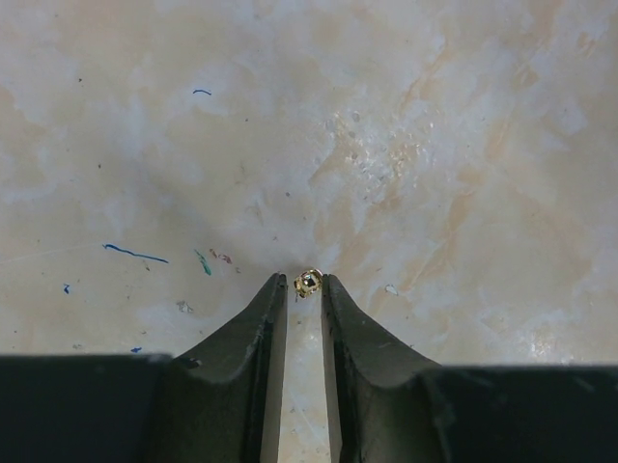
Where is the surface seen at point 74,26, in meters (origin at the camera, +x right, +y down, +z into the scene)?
(-0.083, -0.073, 0.145)

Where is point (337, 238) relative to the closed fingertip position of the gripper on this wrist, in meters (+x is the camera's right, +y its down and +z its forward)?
(0.013, -0.016, 0.020)

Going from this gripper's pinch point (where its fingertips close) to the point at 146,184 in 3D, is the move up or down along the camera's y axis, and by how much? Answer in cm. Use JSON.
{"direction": "up", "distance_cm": 3.7}

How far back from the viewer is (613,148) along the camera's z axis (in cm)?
18.1

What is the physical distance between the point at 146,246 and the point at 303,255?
61 mm

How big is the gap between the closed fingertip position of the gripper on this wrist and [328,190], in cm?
4.1

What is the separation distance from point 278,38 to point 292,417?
0.154m

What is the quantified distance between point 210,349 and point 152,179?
0.094m

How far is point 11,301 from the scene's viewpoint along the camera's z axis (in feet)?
0.509

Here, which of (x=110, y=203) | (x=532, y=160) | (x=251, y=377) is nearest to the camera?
(x=251, y=377)

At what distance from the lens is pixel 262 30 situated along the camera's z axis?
154mm

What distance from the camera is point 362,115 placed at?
0.164m

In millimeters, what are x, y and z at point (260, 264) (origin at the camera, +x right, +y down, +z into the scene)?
(-20, 13, 167)

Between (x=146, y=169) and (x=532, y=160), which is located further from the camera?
(x=532, y=160)

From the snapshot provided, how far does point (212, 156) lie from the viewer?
0.158m

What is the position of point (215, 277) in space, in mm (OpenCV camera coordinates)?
(-37, 18, 165)

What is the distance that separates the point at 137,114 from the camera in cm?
15.2

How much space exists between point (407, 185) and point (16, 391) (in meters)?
0.156

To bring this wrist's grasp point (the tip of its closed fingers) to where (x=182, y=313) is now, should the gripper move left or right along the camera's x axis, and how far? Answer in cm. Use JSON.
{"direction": "left", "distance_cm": 4.9}

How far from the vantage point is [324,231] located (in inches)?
6.64

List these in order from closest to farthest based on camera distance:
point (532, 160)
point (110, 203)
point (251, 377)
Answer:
point (251, 377) < point (110, 203) < point (532, 160)

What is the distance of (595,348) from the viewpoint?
0.194 meters

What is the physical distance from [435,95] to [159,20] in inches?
4.27

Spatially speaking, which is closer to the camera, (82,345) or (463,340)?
(82,345)

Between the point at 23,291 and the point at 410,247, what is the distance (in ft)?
0.501

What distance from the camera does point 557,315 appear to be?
0.189 meters

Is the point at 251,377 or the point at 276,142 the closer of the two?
the point at 251,377
